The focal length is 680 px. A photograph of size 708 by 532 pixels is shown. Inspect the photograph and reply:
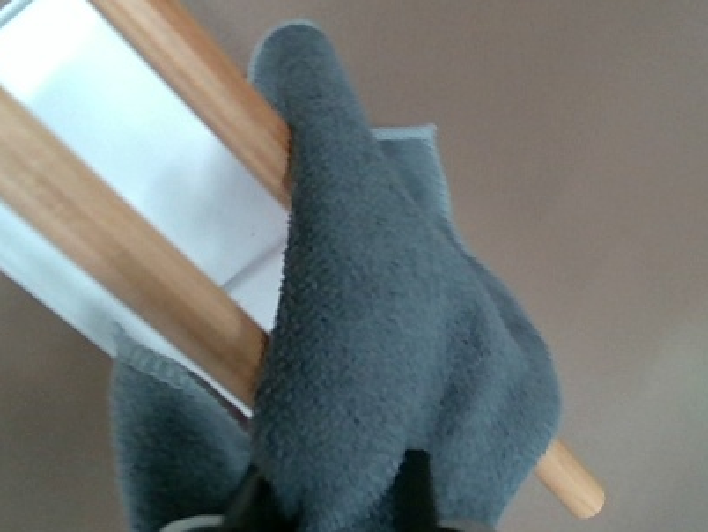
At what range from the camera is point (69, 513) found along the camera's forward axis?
264mm

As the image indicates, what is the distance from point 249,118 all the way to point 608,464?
319mm

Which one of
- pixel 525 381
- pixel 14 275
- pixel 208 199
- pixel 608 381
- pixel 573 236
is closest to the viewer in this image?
pixel 525 381

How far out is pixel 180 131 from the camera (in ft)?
0.814

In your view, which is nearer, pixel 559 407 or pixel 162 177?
pixel 559 407

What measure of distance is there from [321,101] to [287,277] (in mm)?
47

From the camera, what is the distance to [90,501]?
267 millimetres

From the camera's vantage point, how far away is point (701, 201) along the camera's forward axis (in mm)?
375

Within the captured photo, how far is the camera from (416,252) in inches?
6.10

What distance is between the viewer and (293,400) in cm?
13.7

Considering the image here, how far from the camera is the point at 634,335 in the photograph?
1.226 feet

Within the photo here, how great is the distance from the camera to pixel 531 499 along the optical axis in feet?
1.195

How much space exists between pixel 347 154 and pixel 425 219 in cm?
2.4

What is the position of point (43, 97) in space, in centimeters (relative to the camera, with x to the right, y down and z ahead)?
(-10.3, -5.6, 22.8)

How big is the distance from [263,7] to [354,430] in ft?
0.586

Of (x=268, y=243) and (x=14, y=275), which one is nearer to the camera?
(x=14, y=275)

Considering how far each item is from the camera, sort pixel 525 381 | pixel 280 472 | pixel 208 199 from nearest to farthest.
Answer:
pixel 280 472
pixel 525 381
pixel 208 199

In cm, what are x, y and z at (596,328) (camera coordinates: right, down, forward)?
(12.9, 3.3, 36.0)

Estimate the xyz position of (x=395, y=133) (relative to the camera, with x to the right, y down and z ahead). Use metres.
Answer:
(0.015, -0.049, 0.251)

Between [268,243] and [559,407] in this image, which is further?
[268,243]

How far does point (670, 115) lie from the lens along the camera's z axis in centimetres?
35.2

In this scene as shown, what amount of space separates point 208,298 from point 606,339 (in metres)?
0.284

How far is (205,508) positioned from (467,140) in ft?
0.667
